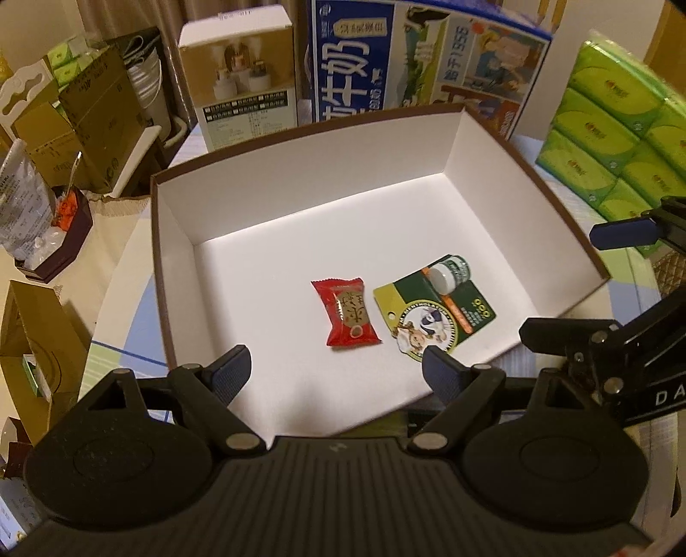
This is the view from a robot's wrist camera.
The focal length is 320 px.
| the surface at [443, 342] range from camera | 297 mm |
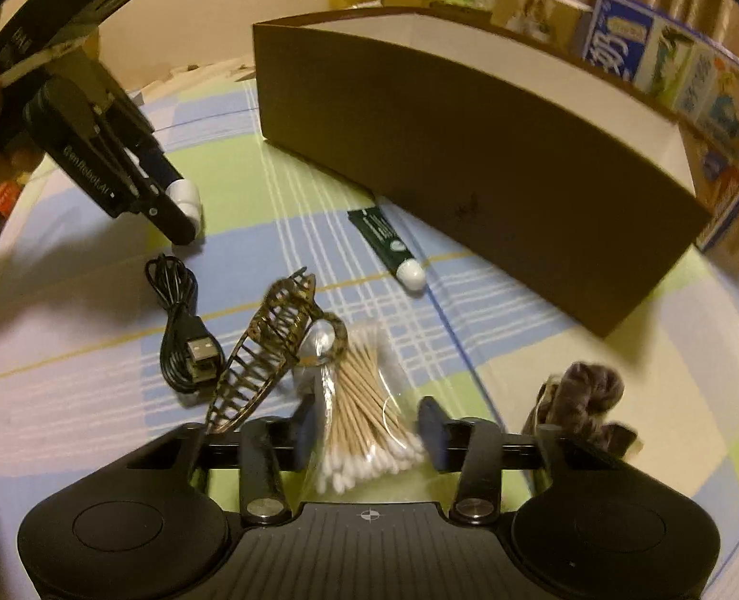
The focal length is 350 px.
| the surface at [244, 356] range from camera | 162 mm |
